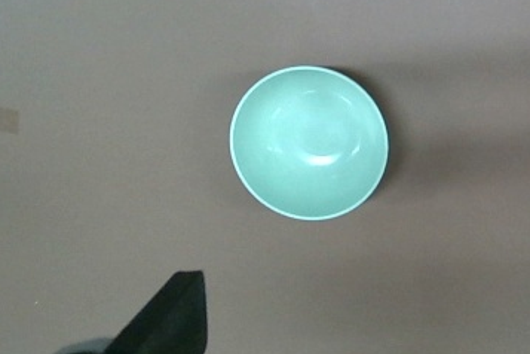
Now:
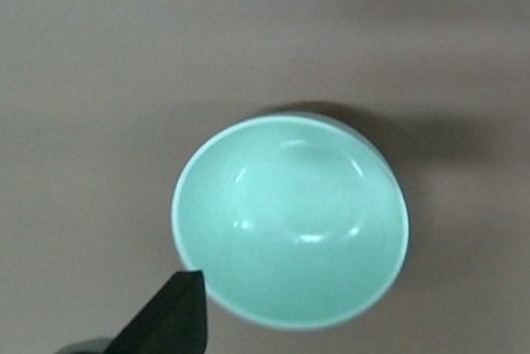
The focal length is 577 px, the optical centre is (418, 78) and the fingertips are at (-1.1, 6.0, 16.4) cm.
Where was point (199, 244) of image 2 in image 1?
[248, 166]
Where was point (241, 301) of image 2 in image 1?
[277, 202]
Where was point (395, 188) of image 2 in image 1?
[380, 120]
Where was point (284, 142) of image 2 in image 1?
[302, 89]
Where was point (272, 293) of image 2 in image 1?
[297, 195]
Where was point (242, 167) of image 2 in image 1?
[275, 108]
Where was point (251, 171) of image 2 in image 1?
[281, 112]
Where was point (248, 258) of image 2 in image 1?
[281, 174]
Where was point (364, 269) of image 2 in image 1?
[359, 174]
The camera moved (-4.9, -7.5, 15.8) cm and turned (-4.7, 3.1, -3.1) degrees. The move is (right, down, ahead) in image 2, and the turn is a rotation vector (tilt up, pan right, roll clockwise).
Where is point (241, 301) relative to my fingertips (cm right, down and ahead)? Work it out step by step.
In image 1: (277, 202)
Lens distortion: small
Corrected for the turn = (277, 202) rotated by (4.7, -3.1, 3.1) degrees = (240, 146)
Shift in y = 146 − 301 = -155 px
Pixels from centre = 146 − 78 = 68 px
Depth = (focal length × move down − pixels from centre × move ahead) ÷ shift = (577 × (-7.5) − 68 × 15.8) ÷ (-155) = (-4327.5 − 1074.4) ÷ (-155) = -5401.9 ÷ (-155) = 34.9 cm
Right of the camera ≈ -10.8 cm
Down from the camera ≈ 13.6 cm
From the fingertips = (right, down, depth) − fingertips = (-10.8, 13.6, 34.9) − (-1.1, 6.0, 16.4) = (-9.7, 7.6, 18.5) cm
Would the fingertips close on that exact spot? no
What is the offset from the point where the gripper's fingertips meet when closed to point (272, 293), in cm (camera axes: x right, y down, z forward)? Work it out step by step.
In image 1: (297, 195)
Lens distortion: small
Corrected for the turn = (297, 195) rotated by (4.7, -3.1, 3.1) degrees = (261, 140)
Shift in y = 140 − 293 = -153 px
Pixels from centre = 140 − 78 = 62 px
Depth = (focal length × move down − pixels from centre × move ahead) ÷ shift = (577 × (-7.5) − 62 × 15.8) ÷ (-153) = (-4327.5 − 979.6) ÷ (-153) = -5307.1 ÷ (-153) = 34.7 cm
Right of the camera = (x − centre x) × depth ÷ focal length = (272 − 418) × 34.7 ÷ 577 = -8.8 cm
Down from the camera = (y − centre y) × depth ÷ focal length = (293 − 78) × 34.7 ÷ 577 = 12.9 cm
From the fingertips = (right, down, depth) − fingertips = (-8.8, 12.9, 34.7) − (-1.1, 6.0, 16.4) = (-7.7, 6.9, 18.3) cm
Would the fingertips close on that exact spot? no
